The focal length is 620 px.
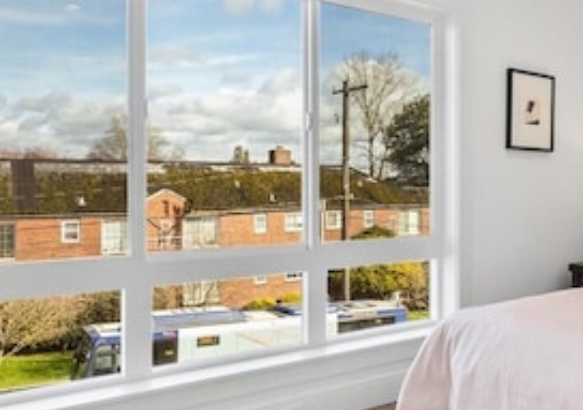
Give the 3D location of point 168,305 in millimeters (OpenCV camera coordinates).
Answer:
(-529, 454, 3000)

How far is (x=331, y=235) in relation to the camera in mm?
3346

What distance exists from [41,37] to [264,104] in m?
0.99

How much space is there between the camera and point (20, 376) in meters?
2.76

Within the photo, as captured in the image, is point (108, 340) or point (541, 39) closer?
point (108, 340)

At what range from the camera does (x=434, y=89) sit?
3.56m

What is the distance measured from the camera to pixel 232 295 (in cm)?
312

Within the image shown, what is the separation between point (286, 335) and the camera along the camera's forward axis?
10.7 ft

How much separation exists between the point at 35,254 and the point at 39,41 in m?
0.85

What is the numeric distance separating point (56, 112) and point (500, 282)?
8.44 ft

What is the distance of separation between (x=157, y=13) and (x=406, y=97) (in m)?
1.41

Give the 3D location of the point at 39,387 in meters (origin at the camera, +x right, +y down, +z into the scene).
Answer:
(-0.98, 0.73, 2.78)

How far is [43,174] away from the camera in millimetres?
2727

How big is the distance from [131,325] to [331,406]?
1060 millimetres

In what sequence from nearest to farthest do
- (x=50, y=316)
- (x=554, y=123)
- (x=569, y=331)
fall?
1. (x=569, y=331)
2. (x=50, y=316)
3. (x=554, y=123)

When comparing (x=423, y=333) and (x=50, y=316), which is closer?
(x=50, y=316)

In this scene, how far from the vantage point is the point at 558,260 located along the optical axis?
3.92 meters

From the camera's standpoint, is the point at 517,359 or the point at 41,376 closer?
the point at 517,359

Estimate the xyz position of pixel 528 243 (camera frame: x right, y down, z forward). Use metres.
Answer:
(1.54, 0.25, 3.79)

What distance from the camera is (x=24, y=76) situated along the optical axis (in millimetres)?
2688

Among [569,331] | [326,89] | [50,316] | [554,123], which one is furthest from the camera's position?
[554,123]

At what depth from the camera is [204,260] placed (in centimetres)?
301

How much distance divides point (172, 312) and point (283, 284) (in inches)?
22.0
